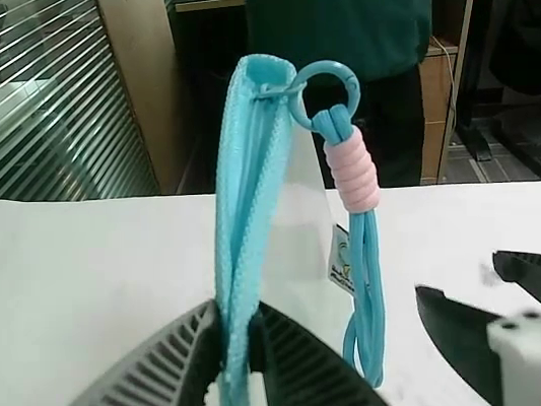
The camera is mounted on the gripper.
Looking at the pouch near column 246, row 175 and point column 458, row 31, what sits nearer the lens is the pouch near column 246, row 175.
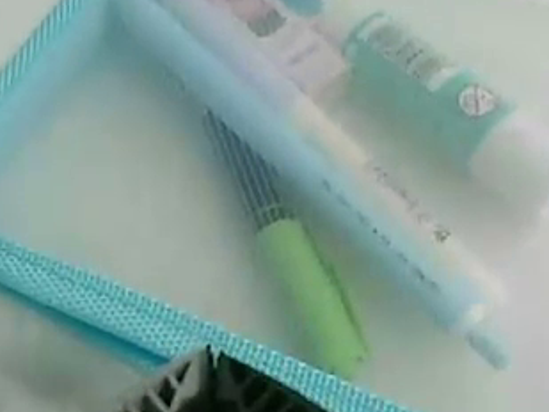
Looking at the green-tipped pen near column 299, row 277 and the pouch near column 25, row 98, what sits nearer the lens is the green-tipped pen.
